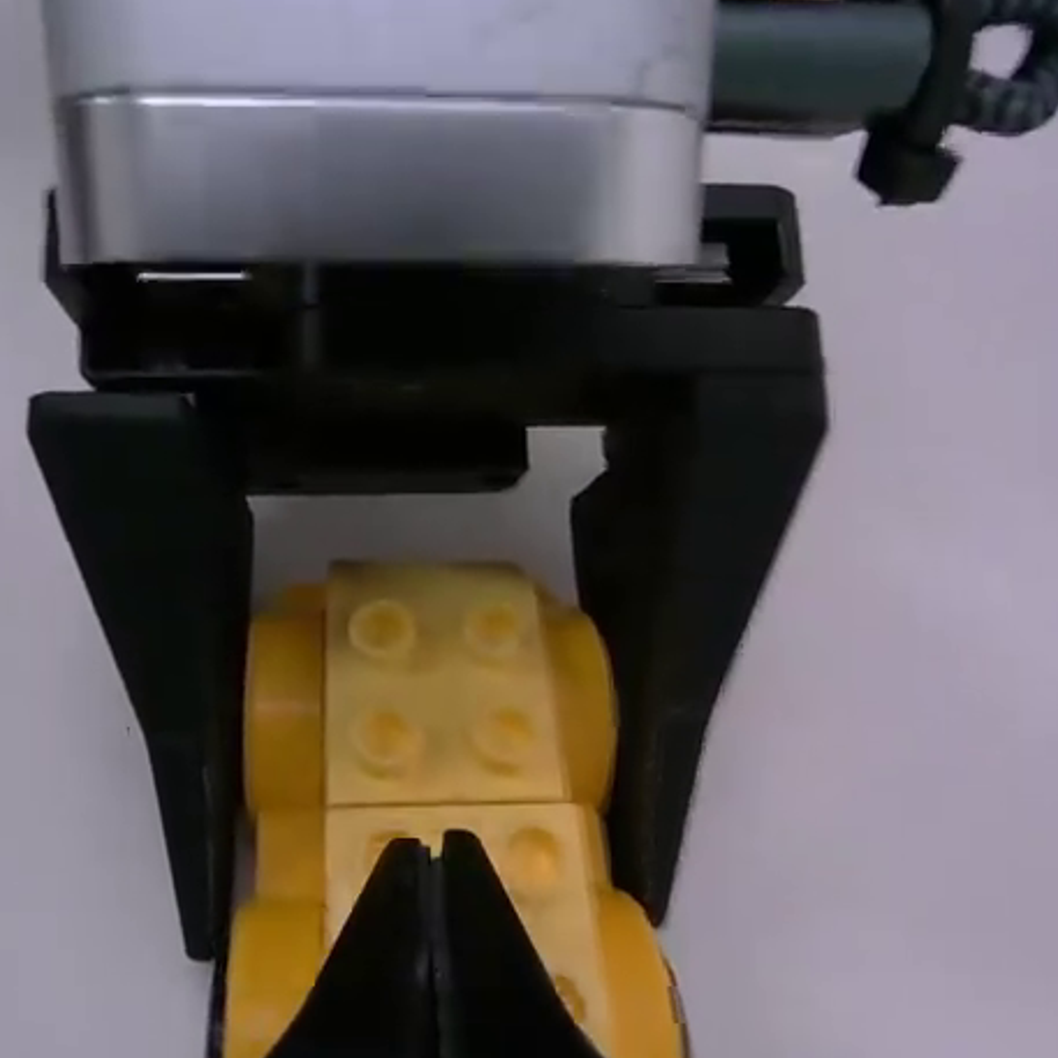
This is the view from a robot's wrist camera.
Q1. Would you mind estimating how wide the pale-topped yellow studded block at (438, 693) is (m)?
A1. 0.032 metres

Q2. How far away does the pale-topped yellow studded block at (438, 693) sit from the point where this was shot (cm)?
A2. 12.8 centimetres

